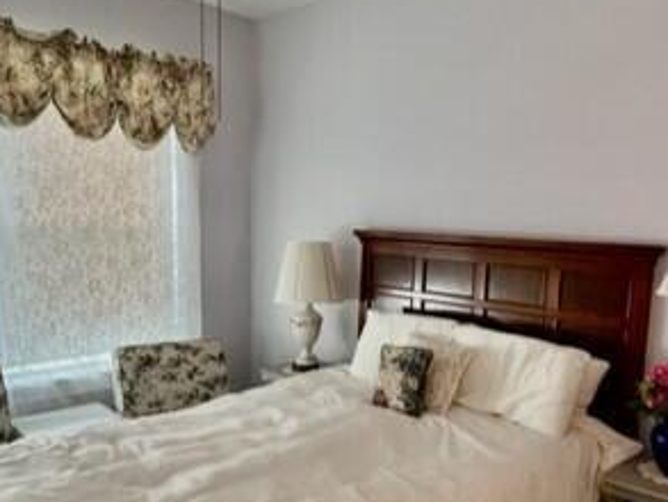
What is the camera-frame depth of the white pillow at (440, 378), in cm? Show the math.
Edge pixels: (440, 335), (440, 413)
Physical size across the view ≈ 33.7 cm
Size in pixels = 413 − 335 = 78 px
Focal length ≈ 610 px
Distance from the camera = focal length × physical size ÷ size in pixels = 610 × 33.7 ÷ 78 = 263.6 cm
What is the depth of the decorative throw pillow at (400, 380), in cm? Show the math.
Edge pixels: (411, 344), (401, 413)
Physical size across the view ≈ 29.8 cm
Size in pixels = √((411 − 401)² + (413 − 344)²) = 70 px
Distance from the camera = focal length × physical size ÷ size in pixels = 610 × 29.8 ÷ 70 = 259.7 cm
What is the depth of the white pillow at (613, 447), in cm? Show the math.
Edge pixels: (583, 415), (614, 469)
Physical size across the view ≈ 24.3 cm
Size in pixels = √((614 − 583)² + (469 − 415)²) = 62 px
Distance from the camera = focal length × physical size ÷ size in pixels = 610 × 24.3 ÷ 62 = 239.1 cm
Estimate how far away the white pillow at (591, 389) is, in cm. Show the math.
Edge pixels: (604, 360), (577, 418)
Physical size across the view ≈ 26.2 cm
Size in pixels = √((604 − 577)² + (418 − 360)²) = 64 px
Distance from the camera = focal length × physical size ÷ size in pixels = 610 × 26.2 ÷ 64 = 249.7 cm
